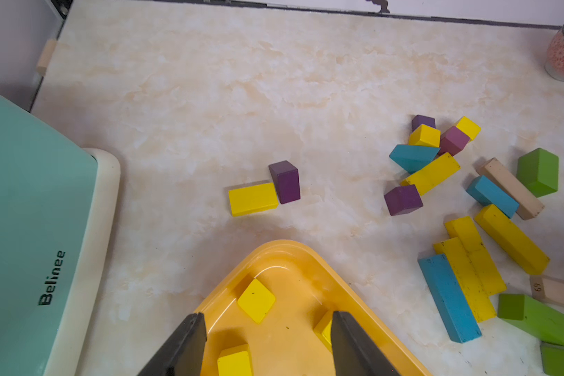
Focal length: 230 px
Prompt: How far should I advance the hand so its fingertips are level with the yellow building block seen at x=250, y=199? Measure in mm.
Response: 200 millimeters

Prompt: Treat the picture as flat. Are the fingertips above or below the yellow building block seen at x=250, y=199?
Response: Below

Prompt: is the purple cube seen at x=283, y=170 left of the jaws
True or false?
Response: False

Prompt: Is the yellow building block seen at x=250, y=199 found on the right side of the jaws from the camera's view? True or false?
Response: False

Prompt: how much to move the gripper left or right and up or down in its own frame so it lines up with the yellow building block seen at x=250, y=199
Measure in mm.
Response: Left by 19 millimeters, down by 50 millimeters

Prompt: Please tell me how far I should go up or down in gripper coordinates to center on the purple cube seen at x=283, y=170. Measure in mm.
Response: Down by 21 millimeters

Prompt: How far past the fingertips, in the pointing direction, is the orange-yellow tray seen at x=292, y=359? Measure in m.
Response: 0.086 meters

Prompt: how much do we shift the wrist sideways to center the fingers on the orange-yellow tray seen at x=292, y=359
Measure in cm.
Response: Right by 2.8 centimeters

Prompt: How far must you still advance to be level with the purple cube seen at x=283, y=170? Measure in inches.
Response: 8.7 inches

